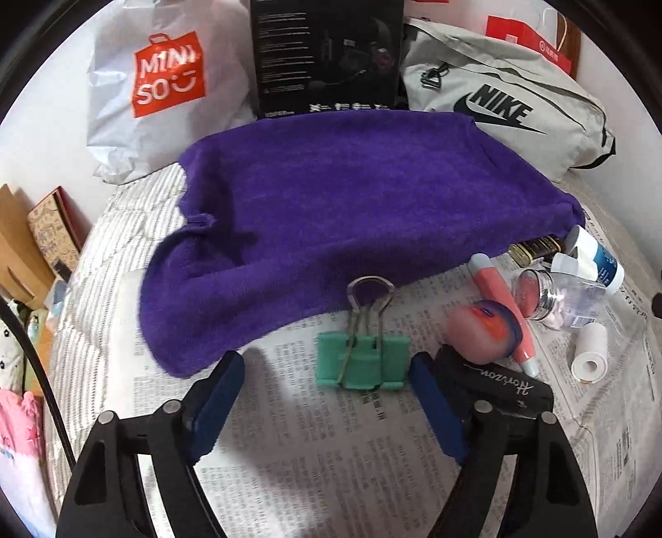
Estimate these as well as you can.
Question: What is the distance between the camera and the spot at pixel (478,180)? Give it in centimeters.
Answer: I'd estimate 21.5 centimeters.

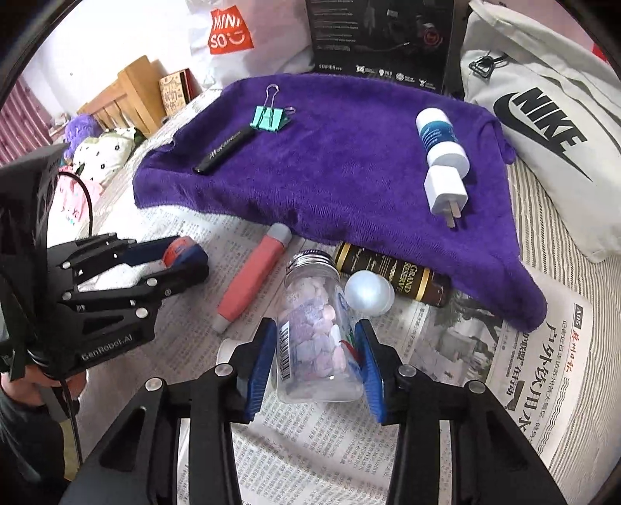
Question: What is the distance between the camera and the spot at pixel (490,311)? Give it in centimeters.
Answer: I'd estimate 13.2 centimeters.

